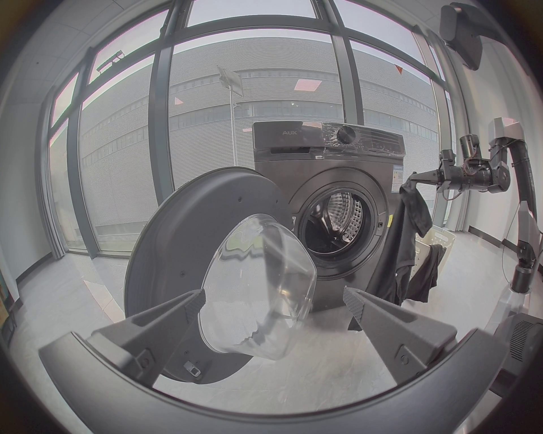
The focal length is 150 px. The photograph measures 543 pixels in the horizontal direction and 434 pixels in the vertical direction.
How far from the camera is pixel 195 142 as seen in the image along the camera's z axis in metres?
0.986

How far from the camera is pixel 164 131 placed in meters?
0.869

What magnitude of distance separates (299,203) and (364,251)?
0.375m

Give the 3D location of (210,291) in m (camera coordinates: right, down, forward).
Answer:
(-0.080, 0.100, 0.175)

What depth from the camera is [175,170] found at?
3.368 ft

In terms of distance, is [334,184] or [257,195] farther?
[334,184]

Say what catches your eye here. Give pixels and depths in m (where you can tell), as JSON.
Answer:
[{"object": "open door", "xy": [186, 225], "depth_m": 0.144}, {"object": "basket", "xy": [438, 237]}]

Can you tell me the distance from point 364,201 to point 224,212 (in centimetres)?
50.9

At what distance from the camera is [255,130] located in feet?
1.286

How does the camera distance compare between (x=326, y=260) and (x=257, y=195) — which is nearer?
(x=257, y=195)

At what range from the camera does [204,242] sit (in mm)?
165

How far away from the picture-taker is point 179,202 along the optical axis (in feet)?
0.474

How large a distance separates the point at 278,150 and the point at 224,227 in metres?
0.317

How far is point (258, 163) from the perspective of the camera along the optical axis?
1.391 ft

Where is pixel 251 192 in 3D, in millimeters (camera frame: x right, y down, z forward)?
(-32, -40, 240)

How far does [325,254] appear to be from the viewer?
0.628 metres

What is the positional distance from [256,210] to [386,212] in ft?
1.846

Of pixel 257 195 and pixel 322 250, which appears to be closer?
pixel 257 195
